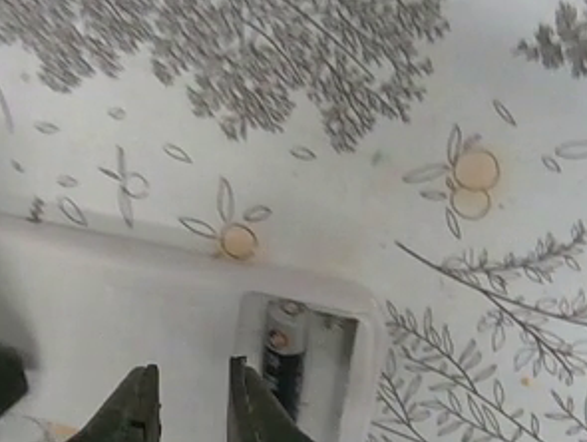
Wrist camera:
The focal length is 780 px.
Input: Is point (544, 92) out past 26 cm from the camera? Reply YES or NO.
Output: NO.
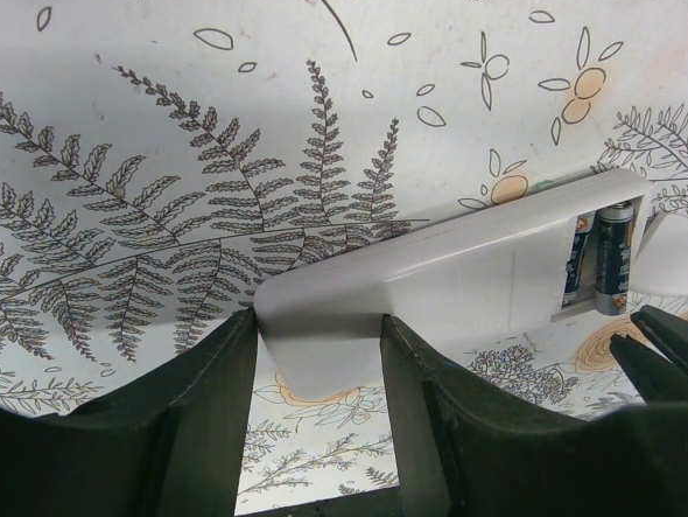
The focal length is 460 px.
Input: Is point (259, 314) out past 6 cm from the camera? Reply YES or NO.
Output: YES.
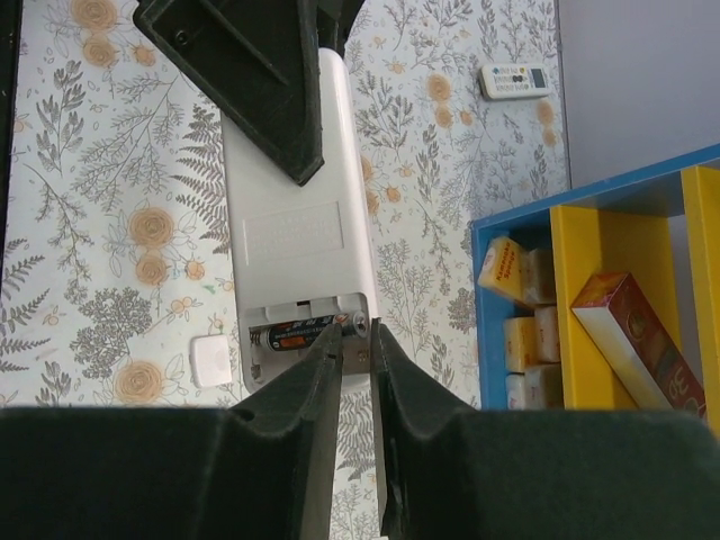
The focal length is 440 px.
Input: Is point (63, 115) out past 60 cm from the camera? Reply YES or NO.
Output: NO.
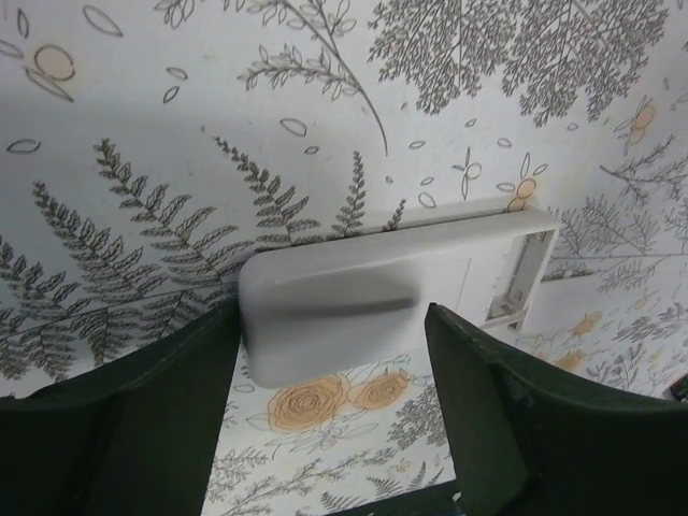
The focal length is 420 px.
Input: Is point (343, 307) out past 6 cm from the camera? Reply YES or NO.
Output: YES.
